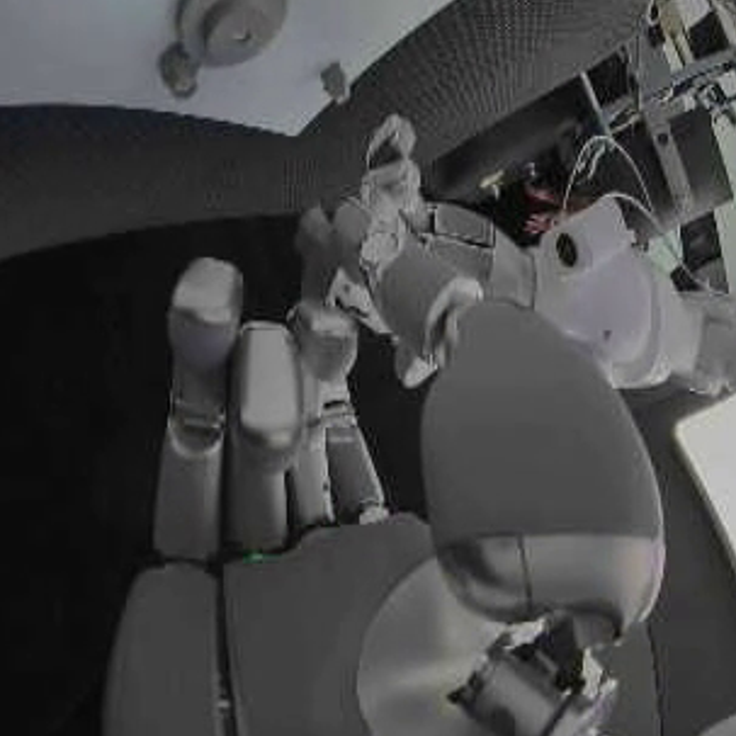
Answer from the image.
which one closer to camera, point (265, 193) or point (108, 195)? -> point (108, 195)
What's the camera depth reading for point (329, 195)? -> roughly 53.9 cm
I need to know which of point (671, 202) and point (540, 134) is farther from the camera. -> point (540, 134)
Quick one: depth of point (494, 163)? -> roughly 121.4 cm
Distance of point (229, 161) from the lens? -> roughly 28.0 cm
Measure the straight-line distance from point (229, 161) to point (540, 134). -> roughly 128.7 cm
